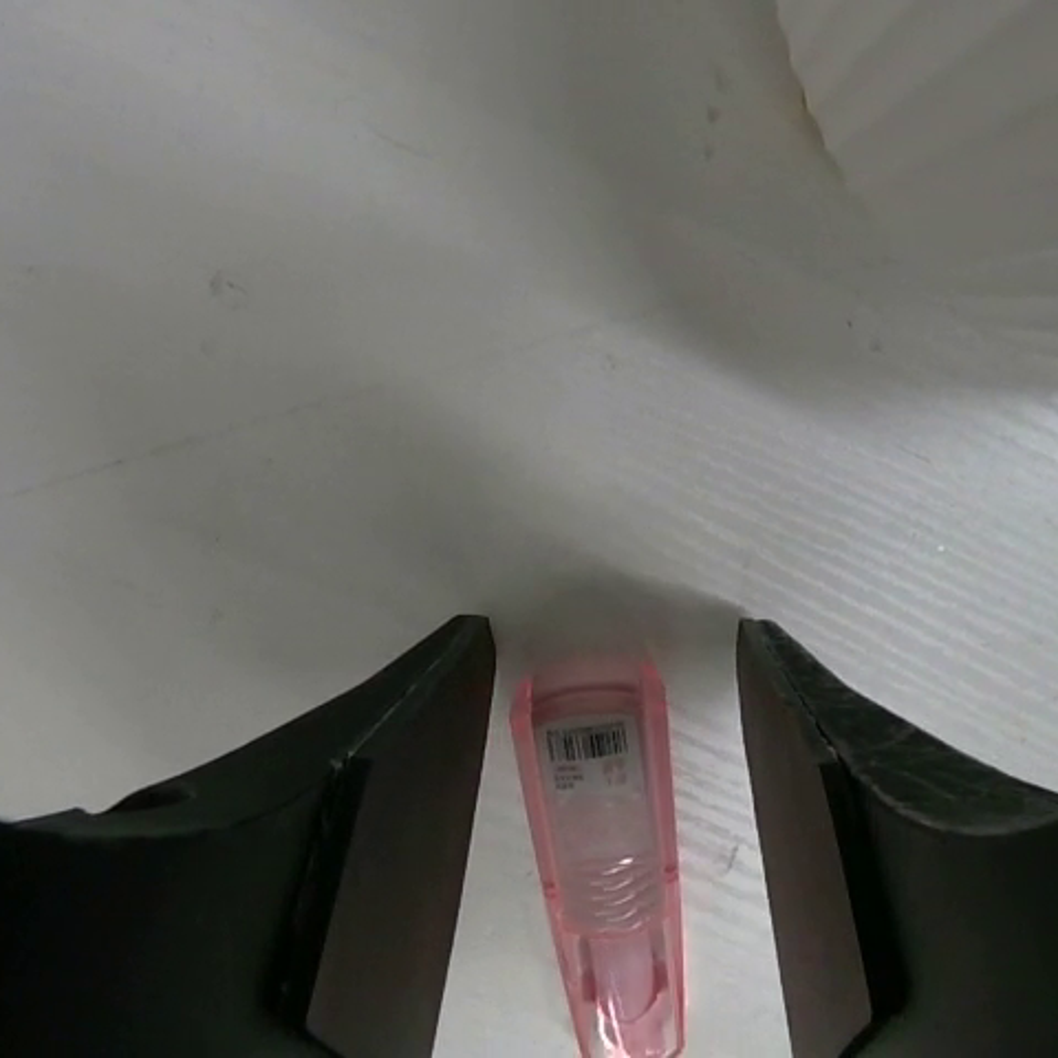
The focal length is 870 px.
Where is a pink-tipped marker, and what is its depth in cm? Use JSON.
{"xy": [587, 717], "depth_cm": 14.9}
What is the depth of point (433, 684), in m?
0.111
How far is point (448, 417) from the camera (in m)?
0.145
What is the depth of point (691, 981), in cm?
17.5
